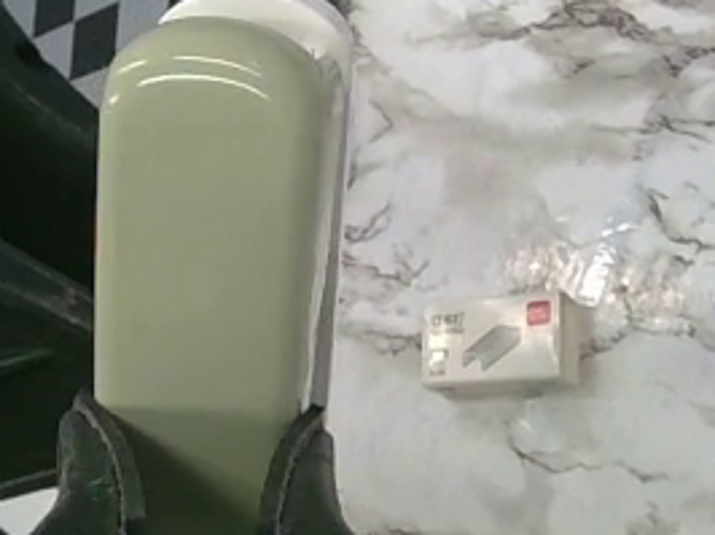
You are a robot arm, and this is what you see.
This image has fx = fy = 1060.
Let's figure out how wide the small white box is.
Options: 0.003 metres | 0.031 metres | 0.015 metres | 0.007 metres
-> 0.031 metres
What is the true length of the small white box, not its size in pixels?
Options: 0.039 metres | 0.056 metres
-> 0.056 metres
Find the depth of the small white box.
Options: 0.216 metres | 1.062 metres | 0.367 metres | 0.624 metres
-> 0.367 metres
